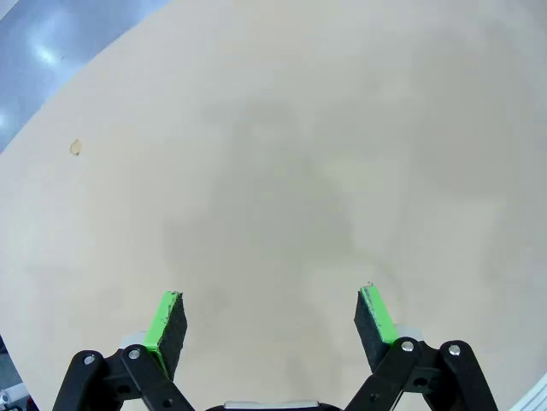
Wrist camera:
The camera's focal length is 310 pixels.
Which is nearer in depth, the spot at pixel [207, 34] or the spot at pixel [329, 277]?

The spot at pixel [329, 277].

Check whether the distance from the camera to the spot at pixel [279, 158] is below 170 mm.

No.

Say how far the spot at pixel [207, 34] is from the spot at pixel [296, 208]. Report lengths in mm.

Roughly 208 mm.

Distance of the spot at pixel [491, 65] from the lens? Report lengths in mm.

Roughly 255 mm.

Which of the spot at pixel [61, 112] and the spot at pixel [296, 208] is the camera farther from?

The spot at pixel [61, 112].

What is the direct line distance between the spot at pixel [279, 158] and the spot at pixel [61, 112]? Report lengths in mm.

Roughly 271 mm.

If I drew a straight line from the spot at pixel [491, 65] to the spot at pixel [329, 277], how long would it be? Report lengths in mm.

Roughly 289 mm.

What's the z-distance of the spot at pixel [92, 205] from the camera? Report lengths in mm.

Roughly 278 mm.

